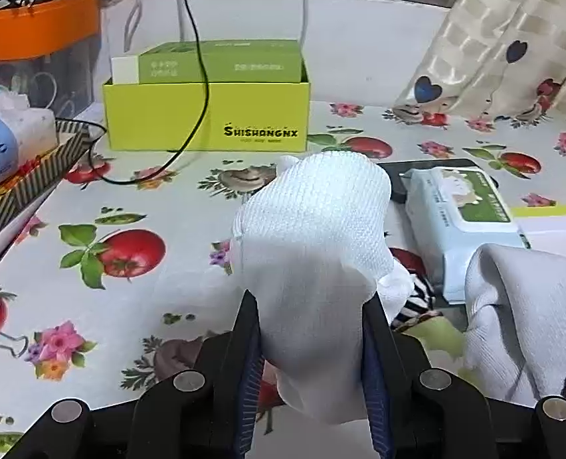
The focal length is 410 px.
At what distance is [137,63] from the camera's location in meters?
0.456

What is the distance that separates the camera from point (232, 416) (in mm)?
75

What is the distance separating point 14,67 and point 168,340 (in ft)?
1.678

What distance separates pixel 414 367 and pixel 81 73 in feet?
2.385

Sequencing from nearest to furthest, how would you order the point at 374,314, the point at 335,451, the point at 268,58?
the point at 374,314 < the point at 335,451 < the point at 268,58

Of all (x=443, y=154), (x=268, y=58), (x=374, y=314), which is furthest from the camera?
(x=443, y=154)

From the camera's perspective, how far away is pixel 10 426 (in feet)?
0.702

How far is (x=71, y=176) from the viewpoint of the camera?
0.462m

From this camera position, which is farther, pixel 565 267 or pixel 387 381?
pixel 565 267

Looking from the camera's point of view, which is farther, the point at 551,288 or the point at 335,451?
the point at 335,451

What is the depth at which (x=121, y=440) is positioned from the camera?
70 millimetres

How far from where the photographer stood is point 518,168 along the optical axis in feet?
1.748

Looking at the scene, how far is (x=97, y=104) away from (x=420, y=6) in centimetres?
59.5

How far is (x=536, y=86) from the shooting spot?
58.4 cm

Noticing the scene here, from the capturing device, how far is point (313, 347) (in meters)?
0.100

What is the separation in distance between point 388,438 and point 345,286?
41mm

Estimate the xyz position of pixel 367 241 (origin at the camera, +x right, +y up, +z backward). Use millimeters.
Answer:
(23, -3, -110)

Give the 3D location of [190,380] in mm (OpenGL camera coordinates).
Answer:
(-20, -32, -82)

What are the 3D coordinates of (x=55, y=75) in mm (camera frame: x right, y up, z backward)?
(-371, 238, -551)

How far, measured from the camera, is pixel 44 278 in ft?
1.079

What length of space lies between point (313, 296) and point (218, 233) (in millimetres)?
301

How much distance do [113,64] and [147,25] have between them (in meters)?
0.217
